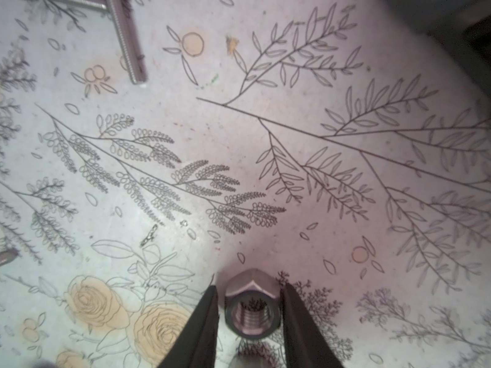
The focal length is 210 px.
- What is the full left/right, up/down, forward/back move of the jaws toward the dark nut? Tell me briefly.
- I'd say 0 mm right, 8 mm up and 3 mm back.
